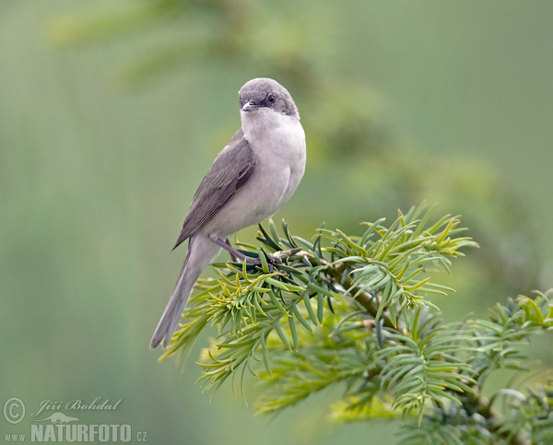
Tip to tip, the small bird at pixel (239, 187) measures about 11.8 centimetres.
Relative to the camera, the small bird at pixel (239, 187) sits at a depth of 38.8 centimetres.
